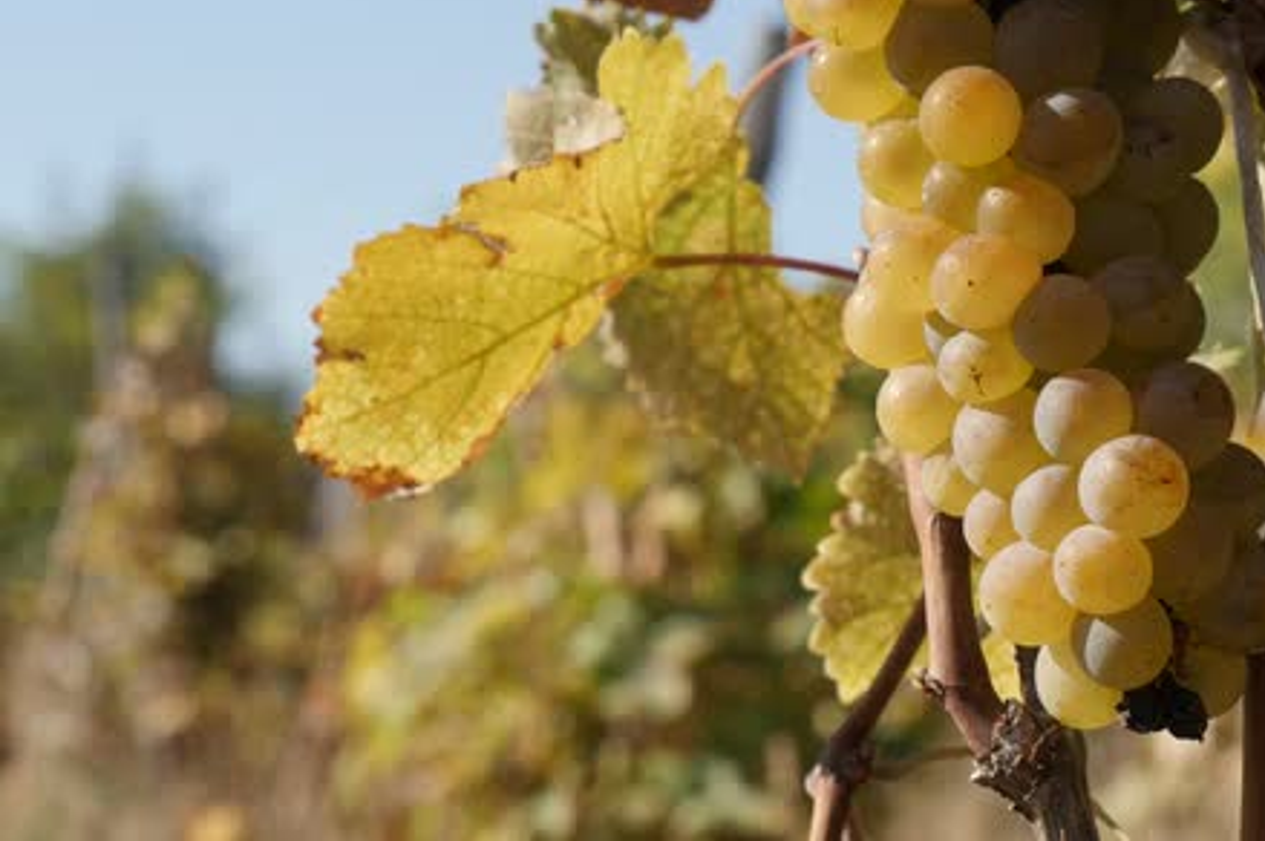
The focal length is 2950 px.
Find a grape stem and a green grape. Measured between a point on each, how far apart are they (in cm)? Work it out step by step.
Grape stem: pixel (753, 263), depth ≈ 45.9 cm
Green grape: pixel (984, 280), depth ≈ 33.5 cm
Gap across the image ≈ 3.1 cm
Depth gap = 45.9 - 33.5 = 12.4 cm
Distance = sqrt(gap across the image^2 + depth gap^2) = sqrt(3.1^2 + 12.4^2) = 12.8 cm
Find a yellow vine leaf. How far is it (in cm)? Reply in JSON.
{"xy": [505, 280], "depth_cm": 42.5}
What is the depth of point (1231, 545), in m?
0.34
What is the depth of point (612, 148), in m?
0.42
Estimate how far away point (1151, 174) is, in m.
0.34
